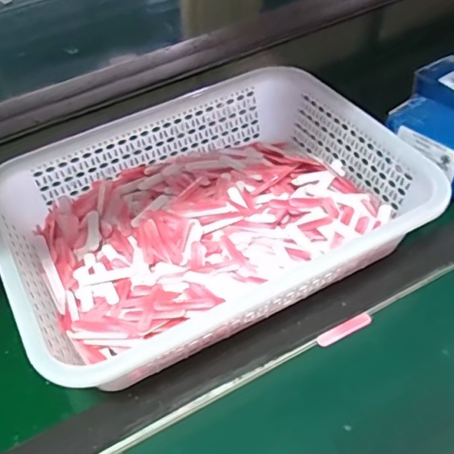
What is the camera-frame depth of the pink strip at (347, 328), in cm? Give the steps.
Opposite edges: (317, 344), (370, 315)
Physical span across the view: about 5.0 cm
Apparent span = sqrt((370 - 317)^2 + (344 - 315)^2) = 60 px
Focal length: about 510 px
Distance = focal length * physical span / apparent span = 510 * 5.0 / 60 = 42.5 cm
